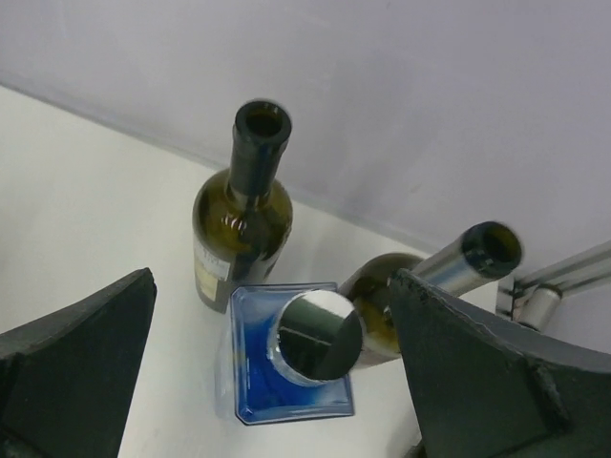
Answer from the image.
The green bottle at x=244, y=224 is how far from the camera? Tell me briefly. Estimated at 0.276 m.
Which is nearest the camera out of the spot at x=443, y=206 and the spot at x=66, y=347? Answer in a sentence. Pretty sure it's the spot at x=66, y=347.
